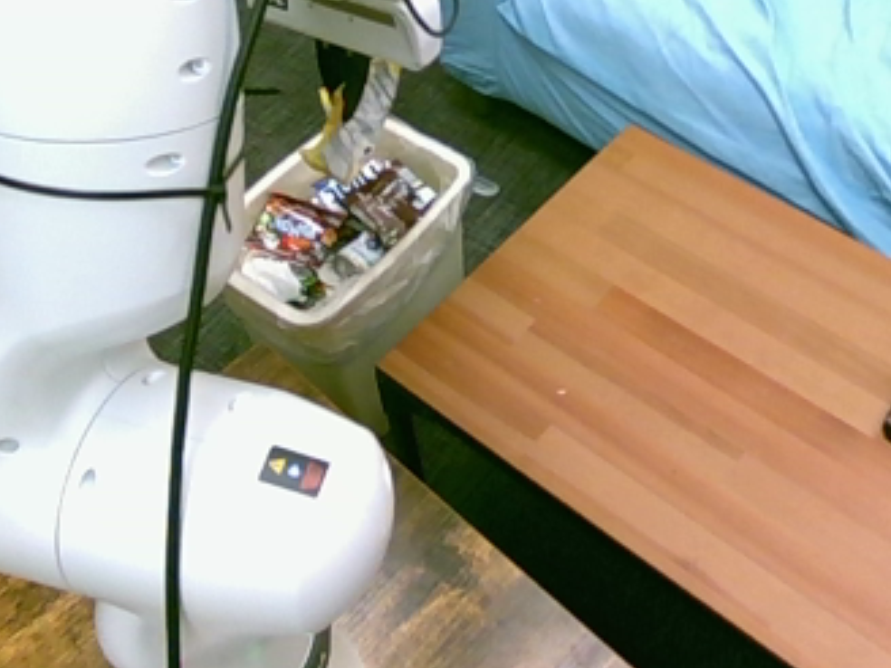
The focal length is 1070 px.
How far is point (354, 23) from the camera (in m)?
0.992
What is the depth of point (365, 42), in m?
0.999
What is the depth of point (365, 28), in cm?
99.0
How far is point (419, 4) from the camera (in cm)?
96.0
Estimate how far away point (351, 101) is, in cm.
107.0
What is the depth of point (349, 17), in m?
0.991
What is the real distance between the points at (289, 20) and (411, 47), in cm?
14.0
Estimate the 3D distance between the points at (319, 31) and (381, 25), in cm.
7.6
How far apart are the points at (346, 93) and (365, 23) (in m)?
0.098
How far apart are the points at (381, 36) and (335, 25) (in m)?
0.051
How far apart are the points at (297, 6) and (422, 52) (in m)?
0.136
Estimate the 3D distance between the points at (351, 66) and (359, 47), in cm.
3.4
